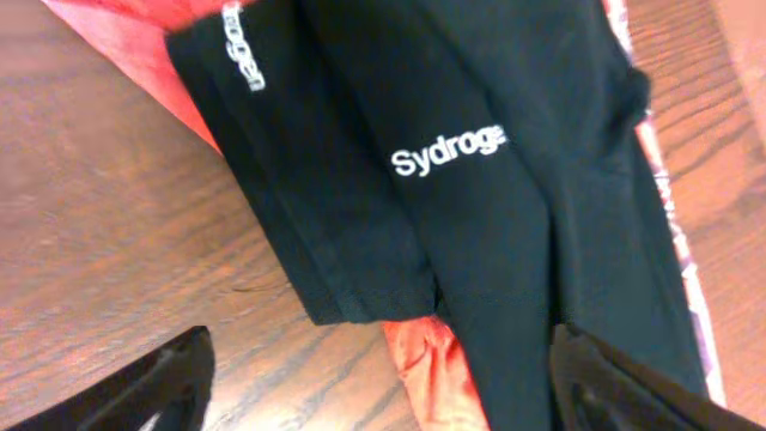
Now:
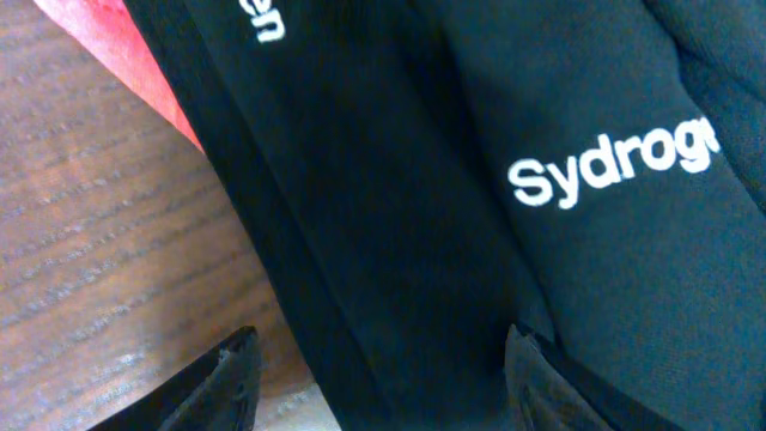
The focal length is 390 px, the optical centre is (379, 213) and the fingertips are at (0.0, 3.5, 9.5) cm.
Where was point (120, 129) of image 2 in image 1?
[170, 140]
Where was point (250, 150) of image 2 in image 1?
[248, 151]
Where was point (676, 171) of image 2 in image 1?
[478, 154]
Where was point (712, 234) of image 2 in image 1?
[502, 189]
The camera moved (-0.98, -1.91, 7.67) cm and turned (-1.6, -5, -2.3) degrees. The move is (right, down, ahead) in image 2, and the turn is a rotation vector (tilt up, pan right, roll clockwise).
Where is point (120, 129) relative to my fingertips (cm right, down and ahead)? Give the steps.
In image 1: (170, 140)
Lens distortion: small
Corrected for the turn = (170, 140) rotated by (1.6, 5, 2.3) degrees = (214, 125)
Disparity in x = 214 - 120 = 94 px
Pixels from centre = 214 - 379 = -165 px
Depth = (focal length · move right - pixels from centre · move ahead) / disparity = (390 · (-0.98) - (-165) · 7.67) / 94 = (-382.2 - (-1265.55)) / 94 = 883.35 / 94 = 9.4 cm
Right of the camera = (x - centre x) · depth / focal length = (120 - 379) · 9.4 / 390 = -6.2 cm
Down from the camera = (y - centre y) · depth / focal length = (129 - 213) · 9.4 / 390 = -2.0 cm
From the fingertips = (right, down, depth) - fingertips = (-6.2, -2.0, 9.4) - (0.0, 3.5, 9.5) = (-6.2, -5.5, -0.1) cm
Between the fingers? no
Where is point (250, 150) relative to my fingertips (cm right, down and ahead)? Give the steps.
In image 1: (248, 151)
Lens distortion: small
Corrected for the turn = (248, 151) rotated by (1.6, 5, 2.3) degrees = (287, 137)
Disparity in x = 287 - 250 = 37 px
Pixels from centre = 287 - 379 = -92 px
Depth = (focal length · move right - pixels from centre · move ahead) / disparity = (390 · (-0.98) - (-92) · 7.67) / 37 = (-382.2 - (-705.64)) / 37 = 323.44 / 37 = 8.7 cm
Right of the camera = (x - centre x) · depth / focal length = (250 - 379) · 8.7 / 390 = -2.9 cm
Down from the camera = (y - centre y) · depth / focal length = (150 - 213) · 8.7 / 390 = -1.4 cm
From the fingertips = (right, down, depth) - fingertips = (-2.9, -1.4, 8.7) - (0.0, 3.5, 9.5) = (-2.9, -4.9, -0.8) cm
Between the fingers? no
